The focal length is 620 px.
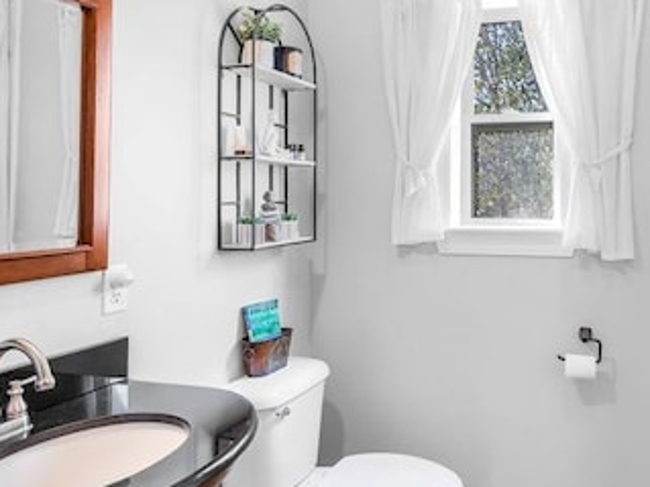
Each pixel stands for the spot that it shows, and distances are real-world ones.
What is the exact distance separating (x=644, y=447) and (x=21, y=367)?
1894 mm

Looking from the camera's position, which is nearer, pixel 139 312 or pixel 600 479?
pixel 139 312

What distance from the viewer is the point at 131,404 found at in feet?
4.71

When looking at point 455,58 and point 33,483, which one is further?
point 455,58

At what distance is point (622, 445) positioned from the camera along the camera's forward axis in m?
2.10

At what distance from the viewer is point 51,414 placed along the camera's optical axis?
1422 mm

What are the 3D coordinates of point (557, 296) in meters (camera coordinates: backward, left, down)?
(-2.17, -0.85, 0.19)

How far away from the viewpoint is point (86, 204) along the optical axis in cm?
160

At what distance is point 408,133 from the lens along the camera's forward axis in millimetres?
2344

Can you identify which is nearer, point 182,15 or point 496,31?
point 182,15

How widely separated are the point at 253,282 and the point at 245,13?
0.91 meters

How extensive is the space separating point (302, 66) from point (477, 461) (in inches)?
64.8

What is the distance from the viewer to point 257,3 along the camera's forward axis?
86.4 inches

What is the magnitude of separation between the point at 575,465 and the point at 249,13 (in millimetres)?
1938

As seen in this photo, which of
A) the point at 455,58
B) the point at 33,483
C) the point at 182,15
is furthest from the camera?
the point at 455,58

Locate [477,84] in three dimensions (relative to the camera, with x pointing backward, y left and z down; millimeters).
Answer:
(-2381, -614, -639)

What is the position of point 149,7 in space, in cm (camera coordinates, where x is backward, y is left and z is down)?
(-175, 46, -65)

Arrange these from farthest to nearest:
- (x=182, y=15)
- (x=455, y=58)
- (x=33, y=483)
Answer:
(x=455, y=58) → (x=182, y=15) → (x=33, y=483)

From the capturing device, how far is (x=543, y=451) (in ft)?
7.33

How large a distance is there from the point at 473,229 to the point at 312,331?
2.60 feet

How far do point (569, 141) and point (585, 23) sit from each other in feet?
1.39

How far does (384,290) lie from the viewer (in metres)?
2.47

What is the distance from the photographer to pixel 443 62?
2256 mm
